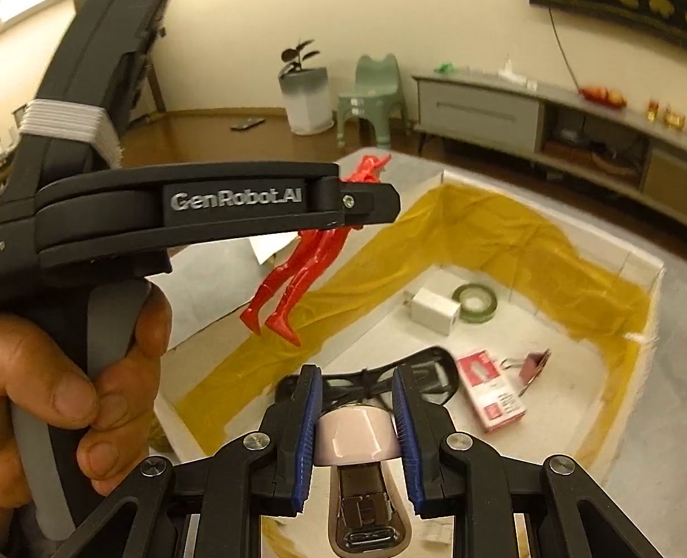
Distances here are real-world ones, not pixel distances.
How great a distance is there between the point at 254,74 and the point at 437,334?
3.031 meters

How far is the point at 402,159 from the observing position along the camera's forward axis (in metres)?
0.615

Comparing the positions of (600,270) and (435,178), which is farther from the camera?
(435,178)

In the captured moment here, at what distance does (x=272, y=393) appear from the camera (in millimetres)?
256

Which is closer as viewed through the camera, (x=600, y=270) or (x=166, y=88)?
(x=600, y=270)

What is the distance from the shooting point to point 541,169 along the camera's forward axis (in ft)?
4.598

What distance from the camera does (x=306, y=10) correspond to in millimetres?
1832

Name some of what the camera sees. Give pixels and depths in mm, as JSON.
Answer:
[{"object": "pink clip", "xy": [536, 366], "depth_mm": 241}, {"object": "red card pack", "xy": [492, 391], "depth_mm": 234}, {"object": "pale pink stapler", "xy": [355, 439], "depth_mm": 87}, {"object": "white charger", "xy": [434, 310], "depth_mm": 295}, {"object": "green tape roll", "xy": [478, 302], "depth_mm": 318}]

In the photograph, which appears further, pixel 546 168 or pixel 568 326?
pixel 546 168

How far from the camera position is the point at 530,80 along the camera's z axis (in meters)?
1.283

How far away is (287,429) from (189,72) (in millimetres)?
4298

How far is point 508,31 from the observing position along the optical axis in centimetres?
119.8

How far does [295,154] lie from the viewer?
1944mm

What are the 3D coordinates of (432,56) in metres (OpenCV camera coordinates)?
(0.480, -1.220, 1.562)

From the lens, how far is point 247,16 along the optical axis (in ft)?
7.133

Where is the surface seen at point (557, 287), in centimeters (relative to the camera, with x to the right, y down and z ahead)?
(19.3, 0.6, 26.9)

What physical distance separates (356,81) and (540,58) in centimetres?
104.8

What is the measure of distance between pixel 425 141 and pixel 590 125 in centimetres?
92.0
